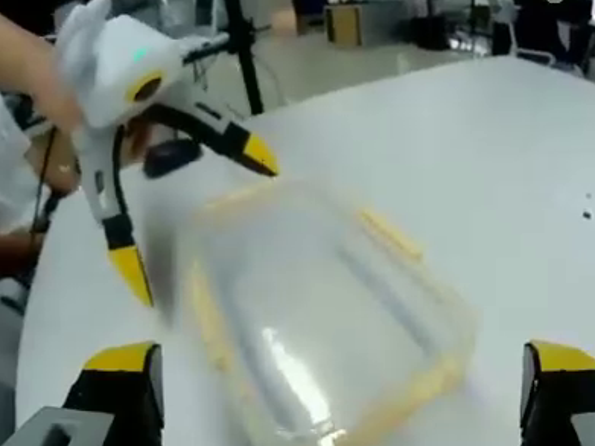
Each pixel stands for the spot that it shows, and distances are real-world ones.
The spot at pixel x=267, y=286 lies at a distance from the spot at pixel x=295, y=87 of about 3086 millimeters.
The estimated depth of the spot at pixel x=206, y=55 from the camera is 517 millimeters.
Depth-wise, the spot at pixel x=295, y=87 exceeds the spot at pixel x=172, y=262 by 2713 millimeters.
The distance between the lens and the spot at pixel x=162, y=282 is 282 millimeters.
